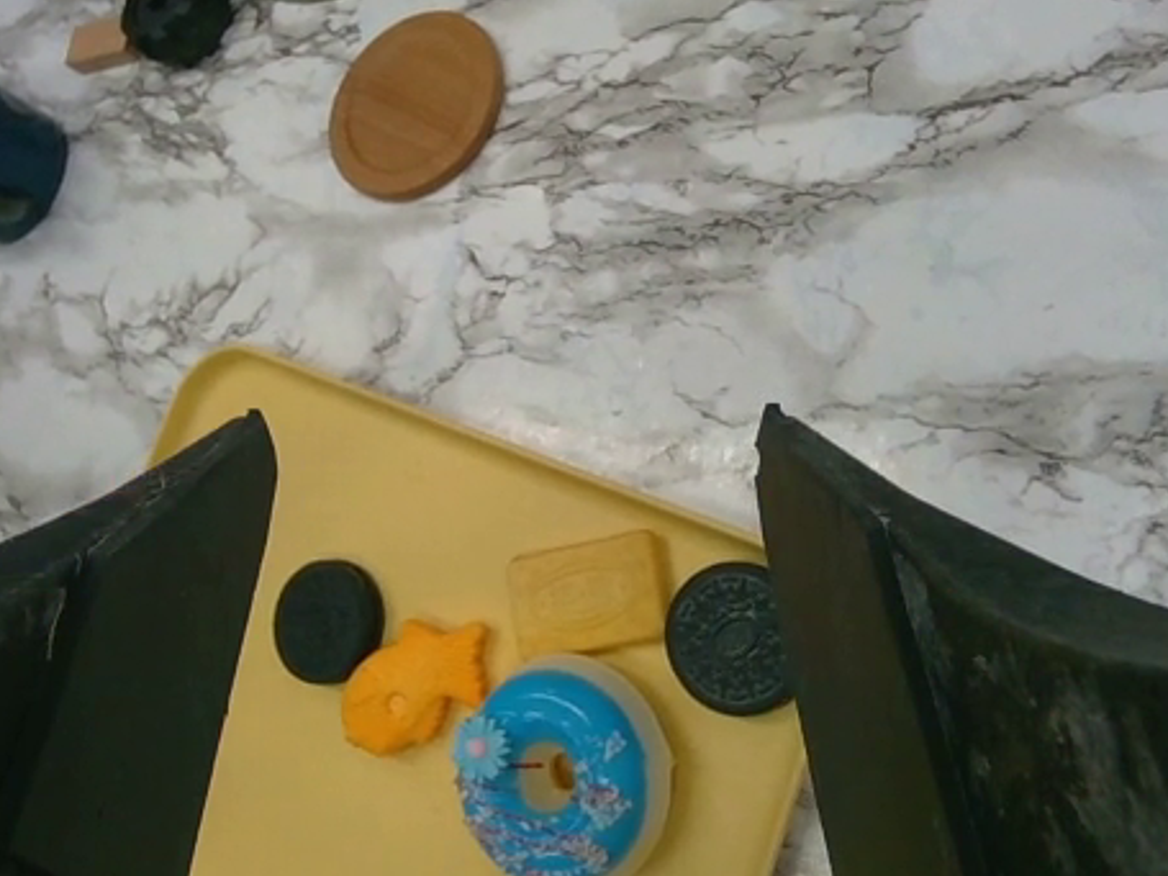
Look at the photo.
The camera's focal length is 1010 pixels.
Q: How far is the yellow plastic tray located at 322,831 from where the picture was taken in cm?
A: 36.7
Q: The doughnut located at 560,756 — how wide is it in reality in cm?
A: 6.4
